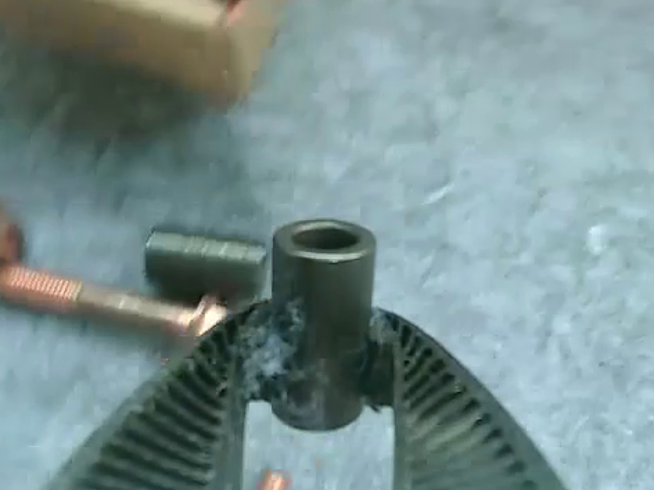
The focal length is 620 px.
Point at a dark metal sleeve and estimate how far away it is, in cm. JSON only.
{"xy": [324, 258], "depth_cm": 10.3}
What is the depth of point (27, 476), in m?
0.181
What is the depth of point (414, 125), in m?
0.208
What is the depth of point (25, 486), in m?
0.181
